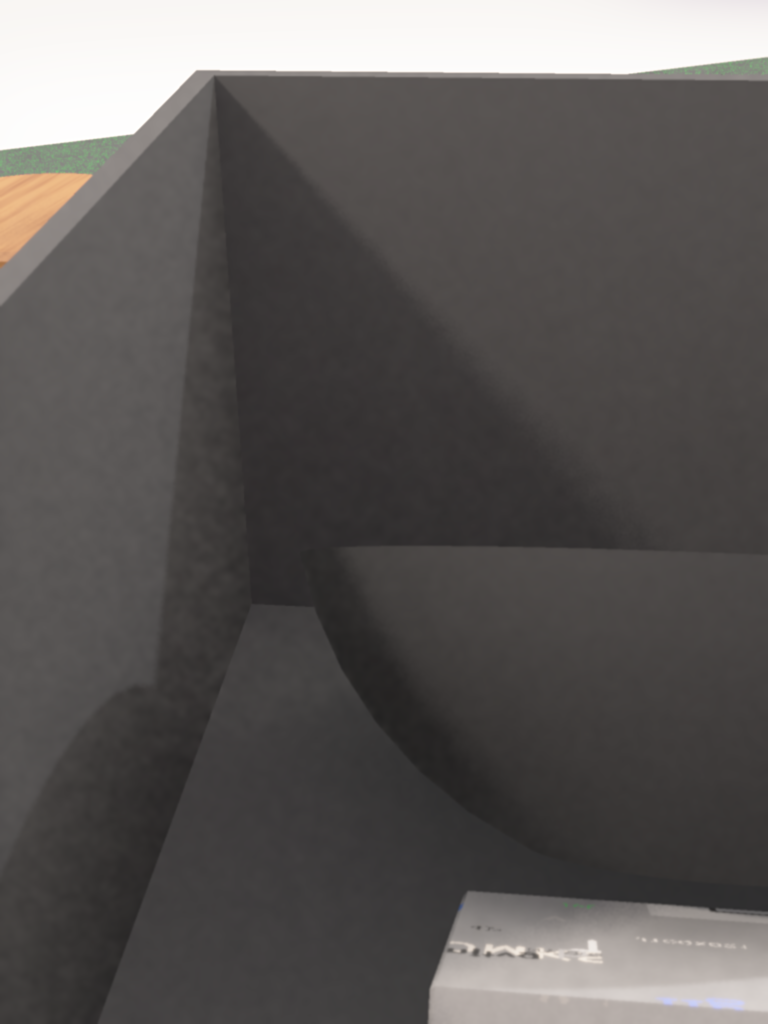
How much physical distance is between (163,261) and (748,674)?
0.586 ft

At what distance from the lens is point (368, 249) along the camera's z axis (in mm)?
431

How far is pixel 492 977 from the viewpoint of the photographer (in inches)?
9.79

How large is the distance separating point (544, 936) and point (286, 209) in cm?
22.4

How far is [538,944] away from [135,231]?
0.580 feet

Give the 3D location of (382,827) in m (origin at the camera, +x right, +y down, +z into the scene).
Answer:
(0.000, 0.081, 0.397)

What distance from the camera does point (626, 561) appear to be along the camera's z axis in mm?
265

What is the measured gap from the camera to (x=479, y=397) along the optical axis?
448mm

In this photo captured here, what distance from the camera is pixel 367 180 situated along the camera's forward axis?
42.1cm

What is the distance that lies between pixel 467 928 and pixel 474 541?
196 millimetres

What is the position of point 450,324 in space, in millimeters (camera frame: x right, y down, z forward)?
(19, -53, 438)

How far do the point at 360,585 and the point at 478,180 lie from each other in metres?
0.155

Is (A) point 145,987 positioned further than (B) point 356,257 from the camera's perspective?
No

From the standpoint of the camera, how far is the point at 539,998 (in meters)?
0.239

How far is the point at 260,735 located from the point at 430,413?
0.346ft

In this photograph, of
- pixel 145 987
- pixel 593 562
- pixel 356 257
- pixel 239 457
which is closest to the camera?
pixel 593 562

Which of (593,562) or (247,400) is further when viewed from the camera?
(247,400)

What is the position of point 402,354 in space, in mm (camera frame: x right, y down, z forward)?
(5, -45, 445)

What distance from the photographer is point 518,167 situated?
414 millimetres

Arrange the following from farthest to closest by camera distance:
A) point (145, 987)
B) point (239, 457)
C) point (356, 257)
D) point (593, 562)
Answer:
point (239, 457), point (356, 257), point (145, 987), point (593, 562)

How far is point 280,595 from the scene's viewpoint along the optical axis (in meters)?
0.490

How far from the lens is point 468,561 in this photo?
0.281 m

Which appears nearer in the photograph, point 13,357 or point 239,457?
point 13,357
